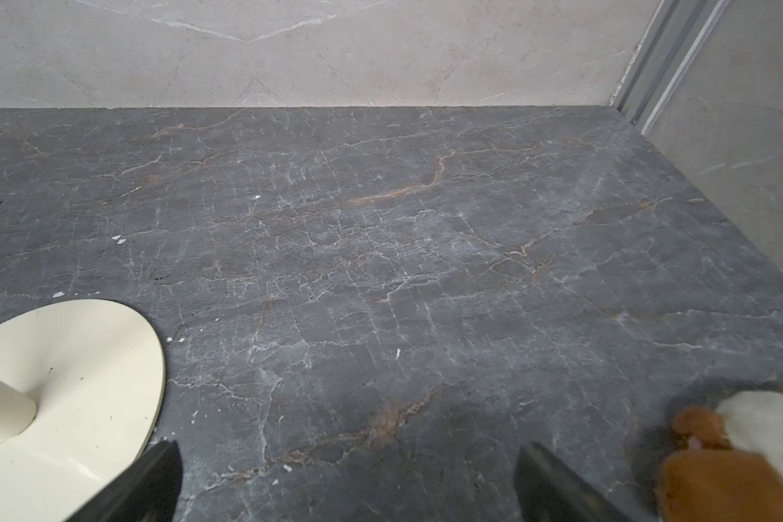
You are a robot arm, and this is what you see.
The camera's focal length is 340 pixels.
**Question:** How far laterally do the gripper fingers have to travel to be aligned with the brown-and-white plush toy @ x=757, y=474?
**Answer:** 15.6 cm right

